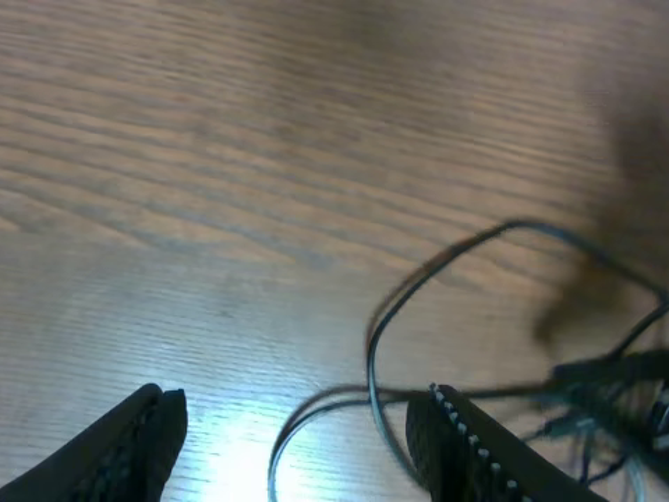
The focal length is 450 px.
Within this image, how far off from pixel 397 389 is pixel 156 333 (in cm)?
15.3

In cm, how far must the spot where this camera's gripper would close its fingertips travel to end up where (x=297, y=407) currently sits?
19.6

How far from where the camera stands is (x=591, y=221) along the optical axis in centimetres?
30.3

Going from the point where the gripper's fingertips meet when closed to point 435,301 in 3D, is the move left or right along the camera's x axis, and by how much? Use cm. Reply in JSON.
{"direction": "right", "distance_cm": 7.1}

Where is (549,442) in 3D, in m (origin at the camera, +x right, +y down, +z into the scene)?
(0.142, 0.127, 0.309)

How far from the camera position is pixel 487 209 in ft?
0.954

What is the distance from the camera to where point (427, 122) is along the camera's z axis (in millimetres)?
281

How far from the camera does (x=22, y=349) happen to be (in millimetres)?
250

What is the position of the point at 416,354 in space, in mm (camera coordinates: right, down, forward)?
(51, 65, 290)

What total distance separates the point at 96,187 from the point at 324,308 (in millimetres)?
152

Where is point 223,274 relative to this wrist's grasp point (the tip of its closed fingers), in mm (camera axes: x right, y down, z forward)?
(-58, -20, 172)

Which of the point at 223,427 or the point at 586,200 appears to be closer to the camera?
the point at 223,427

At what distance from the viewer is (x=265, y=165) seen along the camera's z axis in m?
0.266

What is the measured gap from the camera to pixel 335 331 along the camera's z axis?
0.280m

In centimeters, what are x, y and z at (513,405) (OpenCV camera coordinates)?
(11.6, 10.0, 30.3)

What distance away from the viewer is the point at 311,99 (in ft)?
0.880

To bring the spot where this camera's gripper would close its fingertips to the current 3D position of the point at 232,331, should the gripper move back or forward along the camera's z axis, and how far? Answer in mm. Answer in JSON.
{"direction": "forward", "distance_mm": 175}

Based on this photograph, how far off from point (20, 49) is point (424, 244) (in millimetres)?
260

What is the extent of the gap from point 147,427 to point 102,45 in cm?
24.9

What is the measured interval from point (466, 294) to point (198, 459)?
19.5cm

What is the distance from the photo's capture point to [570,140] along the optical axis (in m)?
0.297

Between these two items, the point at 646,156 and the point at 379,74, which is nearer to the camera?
the point at 379,74

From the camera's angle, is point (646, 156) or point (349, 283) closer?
point (349, 283)

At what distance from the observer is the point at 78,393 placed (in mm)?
257

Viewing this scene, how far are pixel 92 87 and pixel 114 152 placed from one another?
3.9 centimetres
